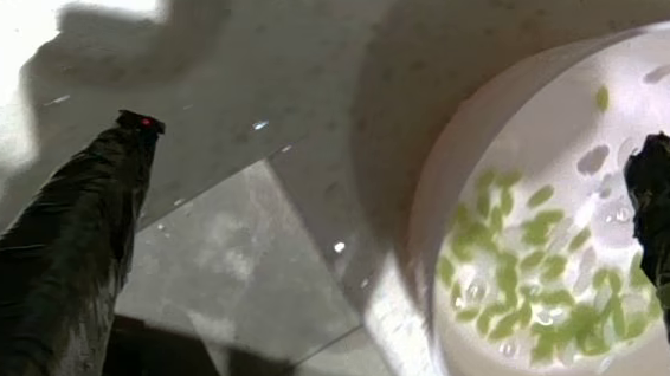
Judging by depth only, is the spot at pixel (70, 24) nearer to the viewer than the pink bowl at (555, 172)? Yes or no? yes
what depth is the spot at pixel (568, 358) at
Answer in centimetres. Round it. 26 cm
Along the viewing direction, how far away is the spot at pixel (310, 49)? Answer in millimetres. 211 mm
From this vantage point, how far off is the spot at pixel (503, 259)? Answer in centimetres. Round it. 25 cm
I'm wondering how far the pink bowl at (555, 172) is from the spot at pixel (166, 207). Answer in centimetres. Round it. 12 cm
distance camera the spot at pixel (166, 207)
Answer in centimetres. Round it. 21 cm
